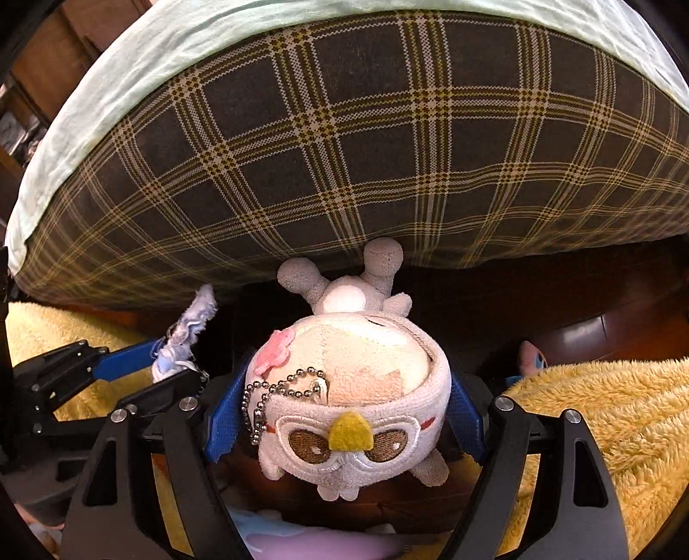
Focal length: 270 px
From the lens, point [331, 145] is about 0.085 meters away.
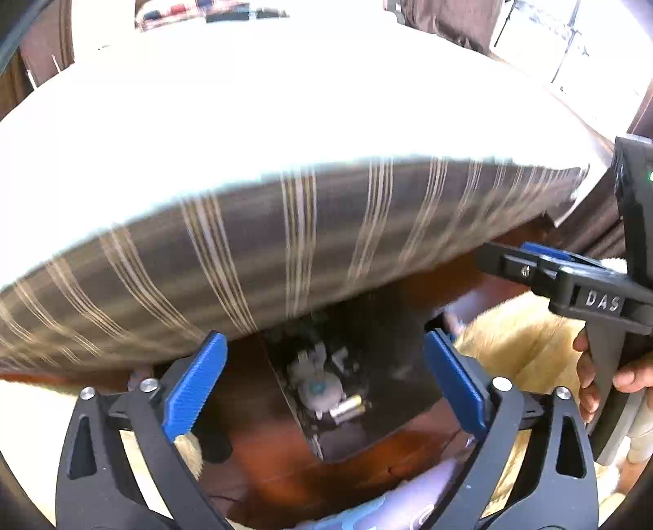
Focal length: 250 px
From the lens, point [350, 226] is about 0.127 meters away.
